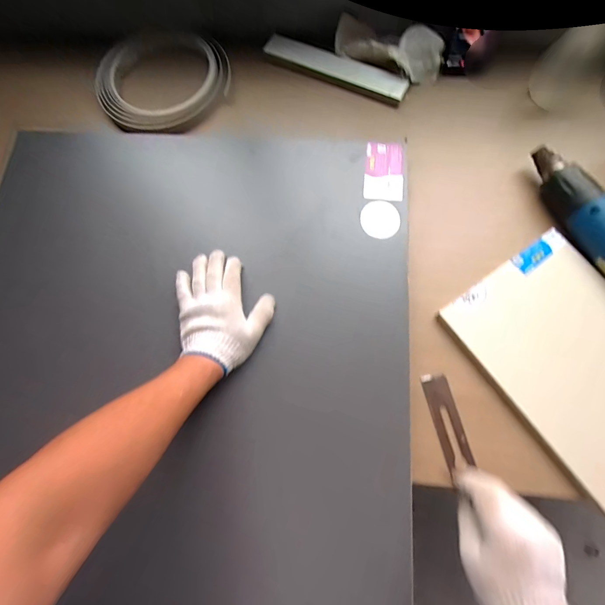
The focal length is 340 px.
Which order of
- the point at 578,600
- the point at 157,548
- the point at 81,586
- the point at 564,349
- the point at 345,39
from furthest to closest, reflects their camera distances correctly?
the point at 578,600, the point at 345,39, the point at 564,349, the point at 157,548, the point at 81,586

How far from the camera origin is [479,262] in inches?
21.92

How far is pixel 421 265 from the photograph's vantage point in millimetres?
553

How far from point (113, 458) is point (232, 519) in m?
0.239

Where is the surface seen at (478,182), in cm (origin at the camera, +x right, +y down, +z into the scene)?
(31.2, -21.4, 59.5)

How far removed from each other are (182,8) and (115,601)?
92.5cm

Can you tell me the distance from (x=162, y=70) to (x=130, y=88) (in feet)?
0.250

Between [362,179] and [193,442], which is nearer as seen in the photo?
[193,442]

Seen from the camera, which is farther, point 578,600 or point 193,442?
point 578,600

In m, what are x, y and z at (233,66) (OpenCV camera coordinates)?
(-0.137, -0.466, 0.663)

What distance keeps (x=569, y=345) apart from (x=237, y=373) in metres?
0.497

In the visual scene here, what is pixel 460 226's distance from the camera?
1.886 ft

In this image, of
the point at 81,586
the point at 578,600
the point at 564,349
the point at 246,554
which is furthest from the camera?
the point at 578,600

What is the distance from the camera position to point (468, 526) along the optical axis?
1.192 ft

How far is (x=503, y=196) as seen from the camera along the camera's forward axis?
58.3cm

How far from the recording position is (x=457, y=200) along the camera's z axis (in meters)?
0.586

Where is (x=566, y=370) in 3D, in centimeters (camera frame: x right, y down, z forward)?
(39.3, 10.1, 49.9)

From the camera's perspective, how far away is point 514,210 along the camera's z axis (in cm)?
57.2

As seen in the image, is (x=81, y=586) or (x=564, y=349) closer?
(x=81, y=586)

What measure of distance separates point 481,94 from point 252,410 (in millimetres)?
738

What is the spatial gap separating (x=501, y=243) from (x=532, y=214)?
0.242 ft

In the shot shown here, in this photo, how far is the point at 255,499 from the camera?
1.577ft

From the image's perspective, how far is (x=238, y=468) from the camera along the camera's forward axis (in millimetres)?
483
